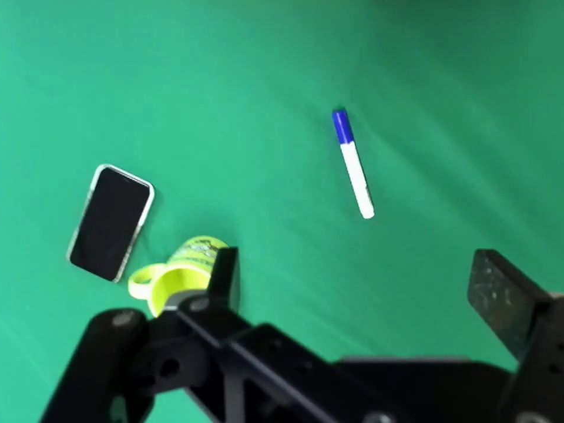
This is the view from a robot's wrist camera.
**Question:** Let me check the distance from point <272, 25> to point <141, 50>. I need it in inches. Format: JSON
**Answer:** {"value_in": 6.0}

**Question:** The cup is less than 15 inches from camera, true? Format: JSON
**Answer:** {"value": false}

